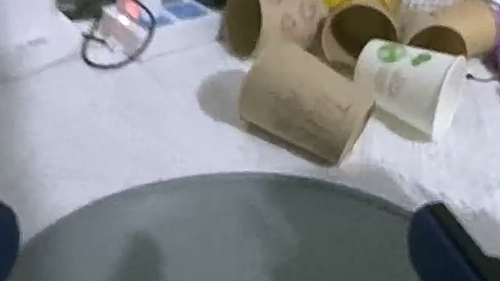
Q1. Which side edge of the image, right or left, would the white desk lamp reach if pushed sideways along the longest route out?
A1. right

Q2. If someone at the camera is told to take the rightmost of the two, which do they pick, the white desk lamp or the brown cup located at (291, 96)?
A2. the brown cup

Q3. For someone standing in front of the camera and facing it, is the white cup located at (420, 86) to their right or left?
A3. left

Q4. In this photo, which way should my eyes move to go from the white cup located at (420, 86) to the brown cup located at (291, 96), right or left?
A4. left

